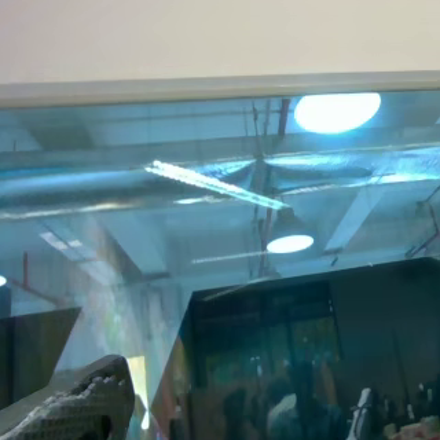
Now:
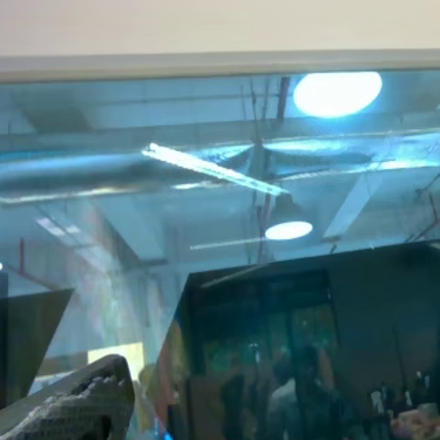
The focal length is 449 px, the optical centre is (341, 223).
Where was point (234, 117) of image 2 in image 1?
[236, 133]
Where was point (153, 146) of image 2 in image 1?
[156, 162]
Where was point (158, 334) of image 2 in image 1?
[160, 348]
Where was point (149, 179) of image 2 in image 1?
[151, 194]
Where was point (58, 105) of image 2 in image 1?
[64, 122]
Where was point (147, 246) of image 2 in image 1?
[150, 260]
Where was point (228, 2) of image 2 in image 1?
[231, 22]
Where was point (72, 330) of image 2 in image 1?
[76, 345]
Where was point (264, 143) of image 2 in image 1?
[266, 159]
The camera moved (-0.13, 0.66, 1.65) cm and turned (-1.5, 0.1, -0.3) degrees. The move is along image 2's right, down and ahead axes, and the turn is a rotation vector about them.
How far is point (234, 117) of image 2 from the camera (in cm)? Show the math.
Match in image 1: (236, 133)
Lens distortion: small
With the camera's turn undone = (236, 133) rotated by (1.5, -0.1, 0.3) degrees = (235, 120)
Shift in y = 120 - 117 = 3 px, too small to triangulate
Depth by eye ≈ 146.9 cm
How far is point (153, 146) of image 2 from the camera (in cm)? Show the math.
Match in image 1: (156, 162)
Lens distortion: small
With the camera's turn undone = (156, 162) rotated by (1.5, -0.1, 0.3) degrees = (155, 149)
Shift in y = 149 - 146 = 3 px, too small to triangulate
Depth by eye ≈ 141.0 cm
